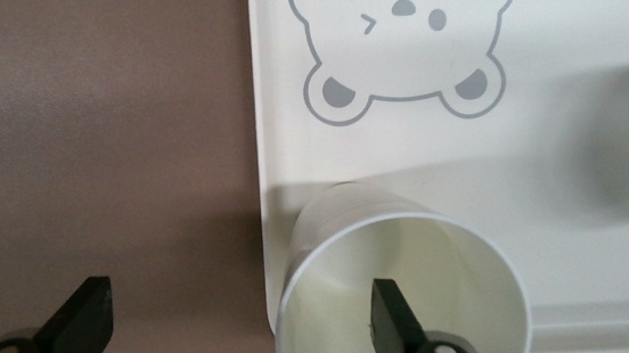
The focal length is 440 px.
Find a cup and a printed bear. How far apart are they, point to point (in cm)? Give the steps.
Cup: at (329, 330), depth ≈ 20.0 cm
Printed bear: at (400, 8), depth ≈ 20.0 cm
Offset across the image ≈ 15.0 cm
Depth offset = 20.0 - 20.0 = 0.0 cm
Distance = √(offset across the image² + depth offset²) = √(15.0² + 0.0²) = 15.0 cm
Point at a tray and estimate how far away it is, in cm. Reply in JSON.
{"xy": [441, 17], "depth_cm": 20.1}
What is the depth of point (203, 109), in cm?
20.7
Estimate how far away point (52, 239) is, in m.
0.215
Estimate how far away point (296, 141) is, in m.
0.206
